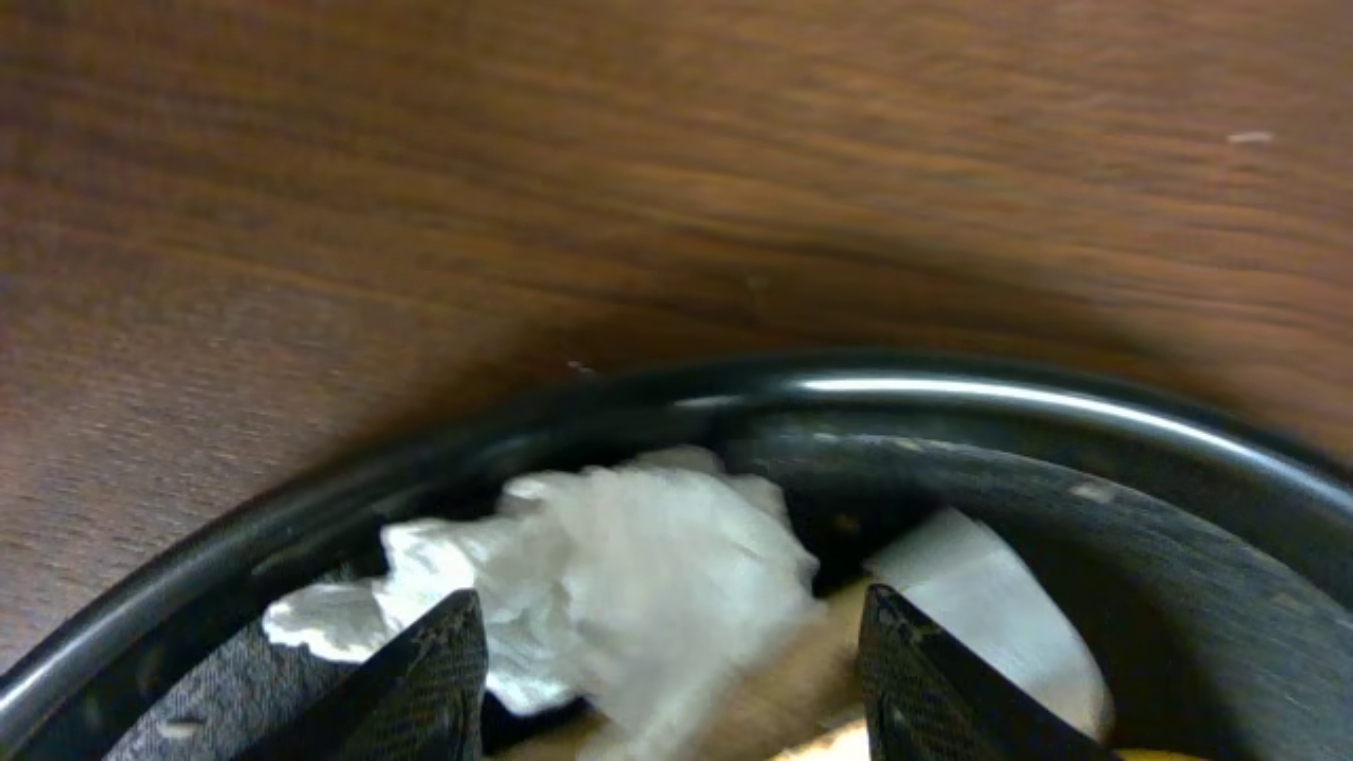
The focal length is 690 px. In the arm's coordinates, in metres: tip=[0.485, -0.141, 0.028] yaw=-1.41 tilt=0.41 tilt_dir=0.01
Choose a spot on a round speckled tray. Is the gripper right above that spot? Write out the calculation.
Round speckled tray: at (1172, 514)
Where the gripper would land: (668, 602)
Gap right in the picture ≈ 0.093 m
Gap up in the picture ≈ 0.009 m
Picture right, in the arm's axes = (cos(yaw), sin(yaw)) = (cos(-1.41), sin(-1.41)) = (0.160, -0.987)
Picture up, in the arm's axes = (-sin(yaw), cos(yaw)) = (0.987, 0.160)
Move = gap right * picture right + gap up * picture up = 0.093 * (0.160, -0.987) + 0.009 * (0.987, 0.160) = (0.024, -0.090) m
Goal = tip + move = (0.485, -0.141) + (0.024, -0.090) = (0.509, -0.231) m
Length of the move = sqrt(0.024^2 + (-0.090)^2) = 0.093 m
Lined up (within 0.02 m)? 0.093 >= 0.02, so no
